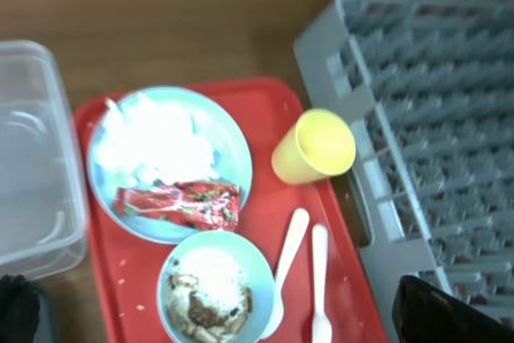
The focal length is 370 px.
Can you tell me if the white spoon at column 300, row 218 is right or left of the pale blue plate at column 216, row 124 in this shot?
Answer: Right
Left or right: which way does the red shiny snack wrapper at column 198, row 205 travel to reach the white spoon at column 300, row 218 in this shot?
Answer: Right
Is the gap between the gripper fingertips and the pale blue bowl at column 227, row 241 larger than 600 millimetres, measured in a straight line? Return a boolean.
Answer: False
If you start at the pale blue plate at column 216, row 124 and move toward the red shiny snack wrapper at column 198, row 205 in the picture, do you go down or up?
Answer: Down
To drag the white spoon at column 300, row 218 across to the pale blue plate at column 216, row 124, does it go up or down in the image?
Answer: Up
